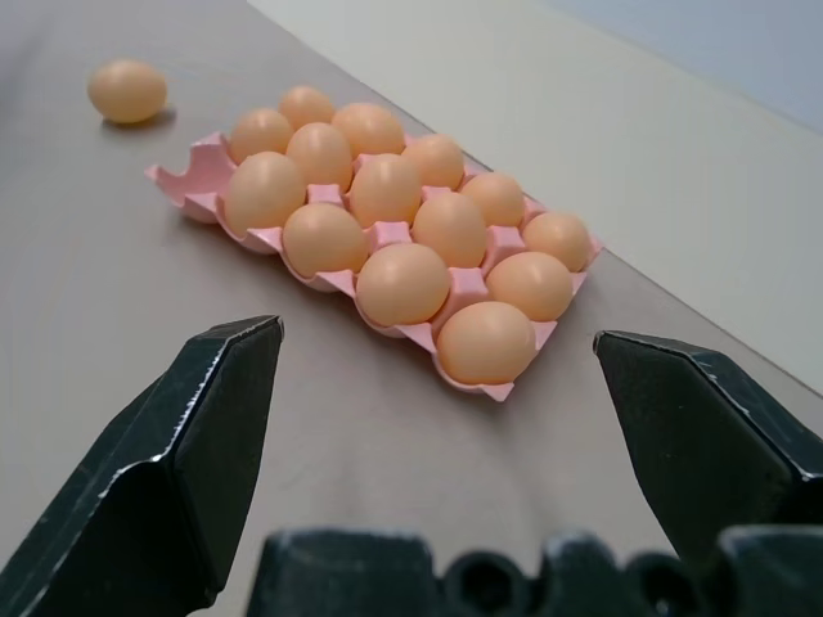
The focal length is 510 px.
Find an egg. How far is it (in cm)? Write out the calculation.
Position in the image: (126, 89)
Endpoints: (127, 59), (127, 122)
Span in pixels = 122 − 59 = 63 px
True span ≈ 4.1 cm
Distance = focal length × true span / span in pixels = 510 × 4.1 / 63 = 33.2 cm
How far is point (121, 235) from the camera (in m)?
0.285
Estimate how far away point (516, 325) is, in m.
0.223
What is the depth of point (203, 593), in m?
0.066
